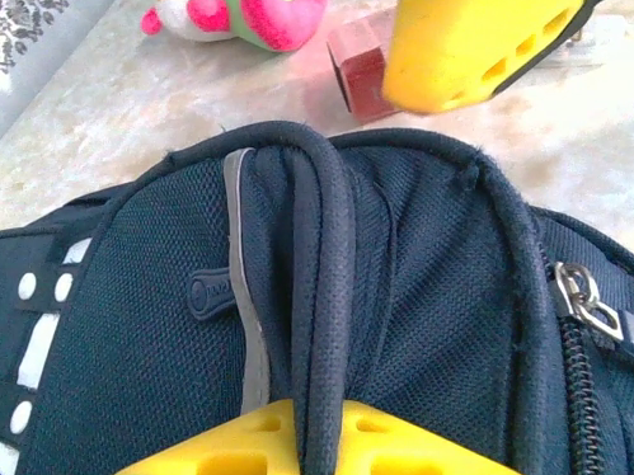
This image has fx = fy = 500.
How much farther into the scene does pixel (297,47) lie than pixel (317,205)? No need to be exact. Write numbers in words. -> Thirty-nine centimetres.
How much farther from the camera is pixel (111,358) than pixel (269,325)? No need to be exact. Write numbers in words. -> Three centimetres.
Depth to pixel (137,346), please. No need to be exact. Write numbers in words. -> Thirteen centimetres.
In three-dimensional space, how far apart are pixel (317,205) and pixel (111,358)? No need to be exact. Write numbers in words. -> Eight centimetres.
How far from the camera would you say pixel (564,156) is? No need to be exact. Write numbers in words. -> Thirty-three centimetres.
